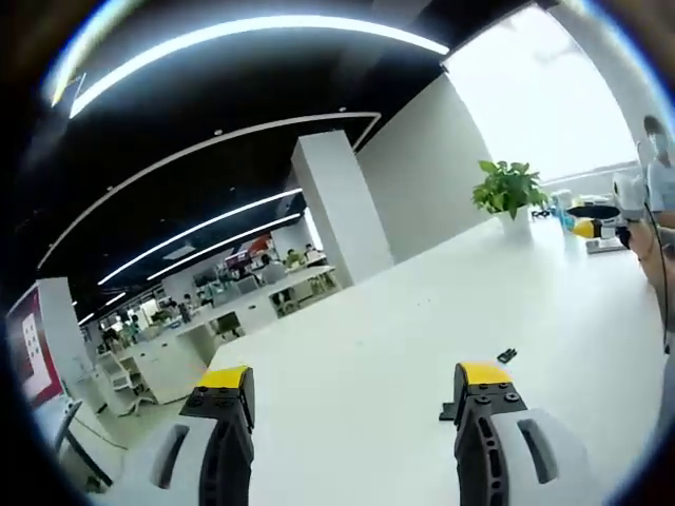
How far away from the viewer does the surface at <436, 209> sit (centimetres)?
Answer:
Approximately 239 cm.
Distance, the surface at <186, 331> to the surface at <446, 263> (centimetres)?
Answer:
They're about 237 cm apart.
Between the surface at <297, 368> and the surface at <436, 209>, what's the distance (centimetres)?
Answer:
My estimate is 240 cm.
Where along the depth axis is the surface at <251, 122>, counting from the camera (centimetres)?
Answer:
It's roughly 176 cm from the lens.
